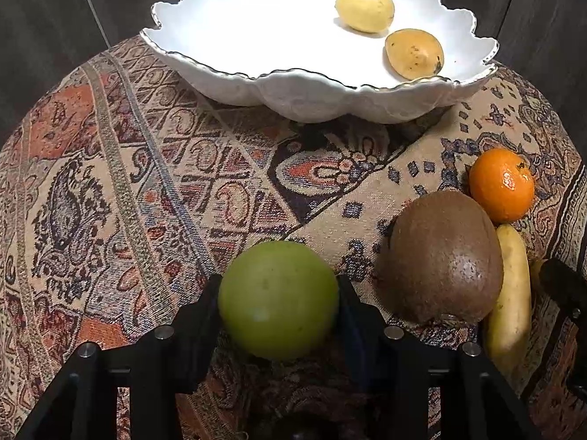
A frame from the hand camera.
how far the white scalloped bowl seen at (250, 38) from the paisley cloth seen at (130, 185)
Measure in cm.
It's about 17.8 centimetres.
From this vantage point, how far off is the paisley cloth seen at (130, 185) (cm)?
It's about 15.8 centimetres away.
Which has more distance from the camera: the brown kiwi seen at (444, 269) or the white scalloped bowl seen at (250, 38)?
It's the white scalloped bowl.
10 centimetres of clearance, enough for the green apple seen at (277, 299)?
yes
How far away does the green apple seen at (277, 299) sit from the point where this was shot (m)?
It's roughly 0.088 metres from the lens.
